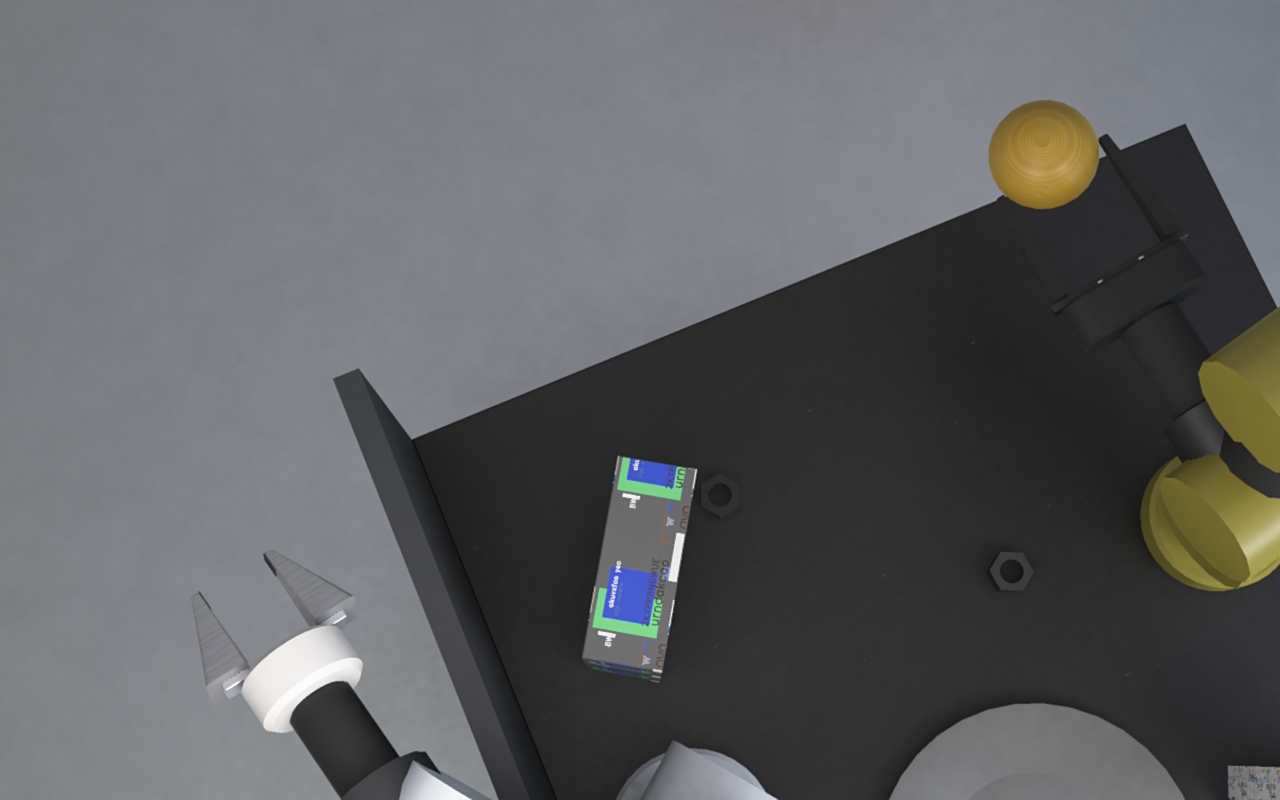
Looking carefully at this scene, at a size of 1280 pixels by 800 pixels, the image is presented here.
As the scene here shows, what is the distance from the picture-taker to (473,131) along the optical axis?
2.520 meters

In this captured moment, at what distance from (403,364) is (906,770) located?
117.7 centimetres

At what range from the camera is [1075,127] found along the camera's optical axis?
4.369 feet

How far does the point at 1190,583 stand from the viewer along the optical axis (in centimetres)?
150.6

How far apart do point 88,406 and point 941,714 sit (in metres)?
1.402

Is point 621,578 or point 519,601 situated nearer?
point 621,578

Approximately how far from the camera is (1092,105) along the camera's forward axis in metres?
2.527

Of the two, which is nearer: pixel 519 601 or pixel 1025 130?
pixel 1025 130

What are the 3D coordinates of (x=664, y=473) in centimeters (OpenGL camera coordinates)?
(1.8, -5.4, -131.9)

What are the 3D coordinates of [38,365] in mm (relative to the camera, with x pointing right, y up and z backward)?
(-823, 47, -2457)

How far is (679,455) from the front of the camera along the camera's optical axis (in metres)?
1.543

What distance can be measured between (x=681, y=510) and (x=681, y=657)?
23.8 cm

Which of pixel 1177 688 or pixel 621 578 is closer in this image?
pixel 621 578

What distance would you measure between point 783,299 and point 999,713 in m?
0.396

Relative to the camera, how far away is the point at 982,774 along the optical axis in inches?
58.46

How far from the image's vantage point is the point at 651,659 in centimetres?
129.4

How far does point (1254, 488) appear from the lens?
1.248 m
